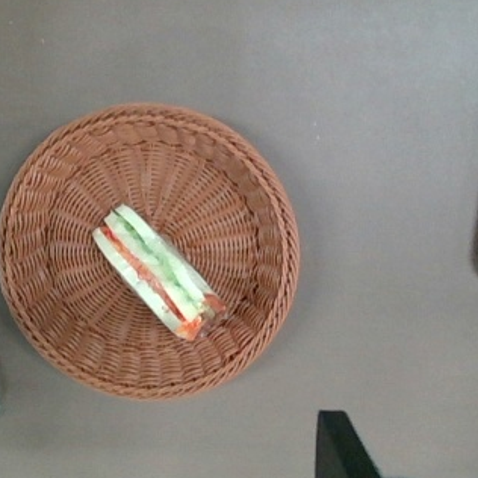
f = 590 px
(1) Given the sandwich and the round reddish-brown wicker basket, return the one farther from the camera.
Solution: the round reddish-brown wicker basket
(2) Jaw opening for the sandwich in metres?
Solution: 0.05 meters
